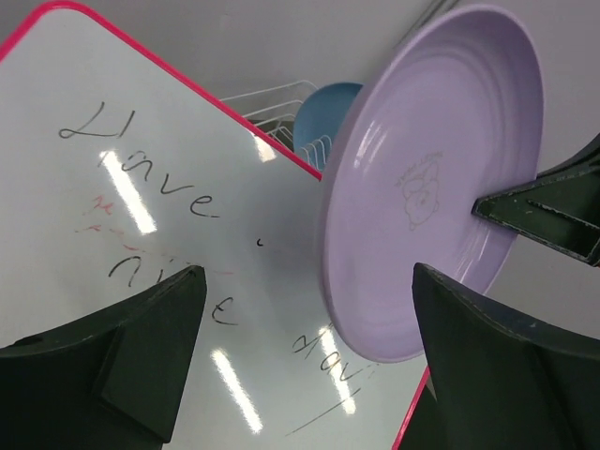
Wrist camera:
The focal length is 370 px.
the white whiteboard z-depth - 10.0 inches.
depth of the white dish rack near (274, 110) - 27.0 inches.
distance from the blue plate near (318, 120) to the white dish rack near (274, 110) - 4.2 inches.
